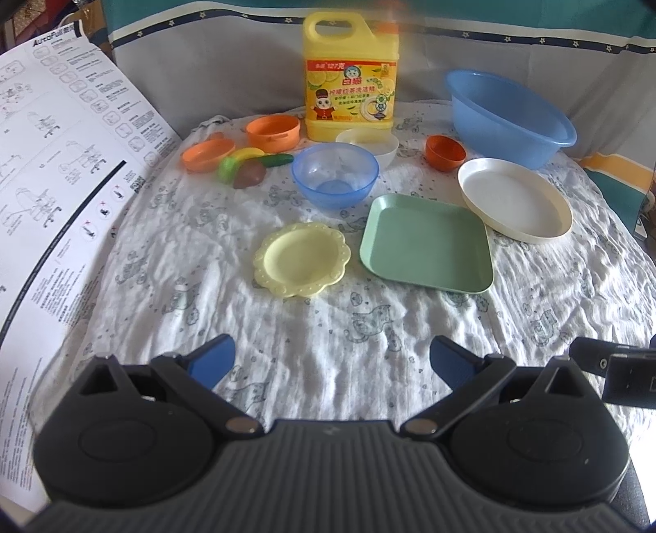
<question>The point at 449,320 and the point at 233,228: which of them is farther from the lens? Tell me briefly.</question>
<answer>Looks like the point at 233,228.</answer>
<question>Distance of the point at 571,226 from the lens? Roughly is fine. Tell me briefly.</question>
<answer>Depth: 322 mm.</answer>
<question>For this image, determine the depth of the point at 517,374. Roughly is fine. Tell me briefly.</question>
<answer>81 mm.</answer>
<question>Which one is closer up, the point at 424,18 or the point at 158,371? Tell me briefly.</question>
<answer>Going with the point at 158,371.</answer>
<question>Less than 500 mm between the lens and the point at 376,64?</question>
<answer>yes</answer>
